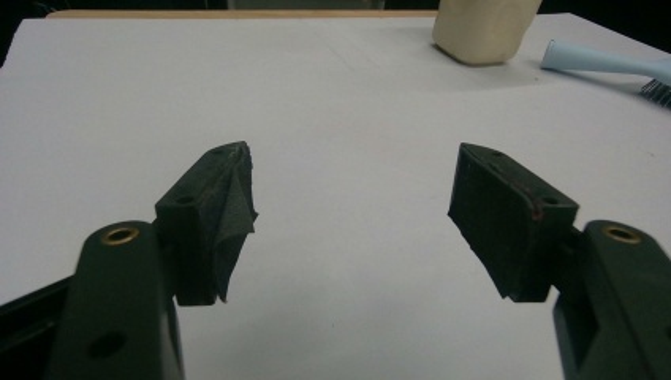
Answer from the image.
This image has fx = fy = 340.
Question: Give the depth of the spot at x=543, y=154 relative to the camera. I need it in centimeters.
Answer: about 26.6 cm

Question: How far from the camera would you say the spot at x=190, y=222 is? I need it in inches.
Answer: about 2.9 in

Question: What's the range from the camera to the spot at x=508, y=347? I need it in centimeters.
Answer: about 14.6 cm

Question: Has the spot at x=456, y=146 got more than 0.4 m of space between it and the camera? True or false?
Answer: false

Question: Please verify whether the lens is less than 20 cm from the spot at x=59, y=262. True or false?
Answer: true

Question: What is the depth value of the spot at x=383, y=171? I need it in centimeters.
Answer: about 22.5 cm

